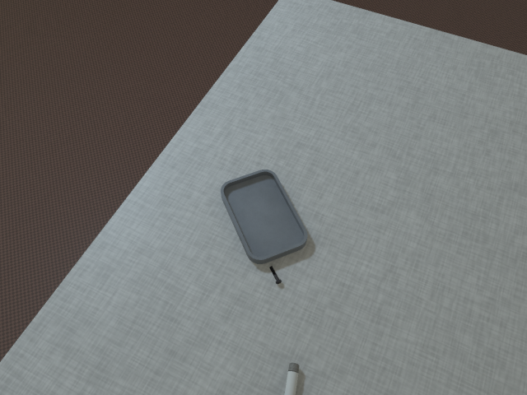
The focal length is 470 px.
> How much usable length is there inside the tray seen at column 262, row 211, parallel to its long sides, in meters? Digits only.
0.115
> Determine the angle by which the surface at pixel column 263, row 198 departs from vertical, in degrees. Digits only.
90
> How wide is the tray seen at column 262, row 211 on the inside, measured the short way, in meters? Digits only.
0.070
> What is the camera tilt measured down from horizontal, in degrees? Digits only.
57
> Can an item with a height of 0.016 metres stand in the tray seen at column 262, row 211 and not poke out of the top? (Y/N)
N
